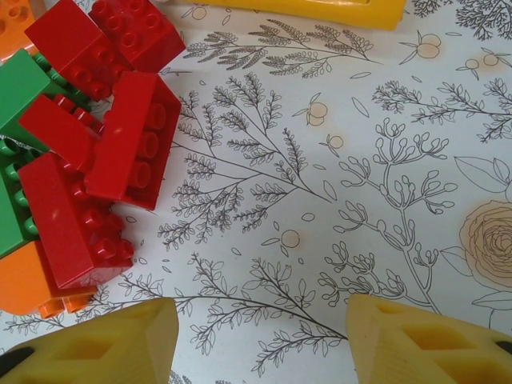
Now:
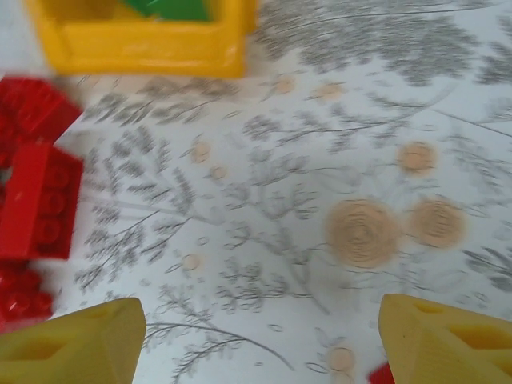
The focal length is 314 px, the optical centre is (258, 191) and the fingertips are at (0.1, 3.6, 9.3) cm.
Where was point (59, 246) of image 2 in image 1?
[147, 193]
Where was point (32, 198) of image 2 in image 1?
[133, 136]
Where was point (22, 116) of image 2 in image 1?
[125, 43]
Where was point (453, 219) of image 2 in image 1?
out of view
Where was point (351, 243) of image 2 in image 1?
[491, 253]
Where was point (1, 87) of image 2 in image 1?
[106, 7]
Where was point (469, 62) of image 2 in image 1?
out of view
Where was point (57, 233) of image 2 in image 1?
[148, 178]
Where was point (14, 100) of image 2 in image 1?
[119, 23]
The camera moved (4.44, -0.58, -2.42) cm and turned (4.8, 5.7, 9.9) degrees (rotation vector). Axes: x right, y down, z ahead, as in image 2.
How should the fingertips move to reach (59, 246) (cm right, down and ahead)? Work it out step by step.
Same point in image 1: (147, 193)
Lens distortion: small
With the camera's turn undone = (147, 193) rotated by (-4.8, -5.7, -9.9) degrees = (114, 243)
Parallax in x = 114 - 59 = 55 px
Pixels from centre = 114 - 258 = -144 px
Depth = (focal length * move right - pixels from centre * move ahead) / parallax = (314 * 4.44 - (-144) * (-2.42)) / 55 = (1394.16 - 348.48) / 55 = 1045.68 / 55 = 19.0 cm
Right of the camera = (x - centre x) * depth / focal length = (59 - 258) * 19.0 / 314 = -12.0 cm
Down from the camera = (y - centre y) * depth / focal length = (246 - 191) * 19.0 / 314 = 3.3 cm
Offset = (right, down, depth) - fingertips = (-12.0, 3.3, 19.0) - (0.1, 3.6, 9.3) = (-12.1, -0.3, 9.7) cm
Between the fingers? no
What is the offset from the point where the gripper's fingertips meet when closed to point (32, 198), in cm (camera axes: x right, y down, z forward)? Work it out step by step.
Same point in image 1: (133, 136)
Lens distortion: small
With the camera's turn undone = (133, 136) rotated by (-4.8, -5.7, -9.9) degrees = (91, 187)
Parallax in x = 91 - 32 = 59 px
Pixels from centre = 91 - 258 = -167 px
Depth = (focal length * move right - pixels from centre * move ahead) / parallax = (314 * 4.44 - (-167) * (-2.42)) / 59 = (1394.16 - 404.14) / 59 = 990.02 / 59 = 16.8 cm
Right of the camera: about -12.3 cm
Down from the camera: about 0.4 cm
Offset = (right, down, depth) - fingertips = (-12.3, 0.4, 16.8) - (0.1, 3.6, 9.3) = (-12.4, -3.2, 7.5) cm
Between the fingers? no
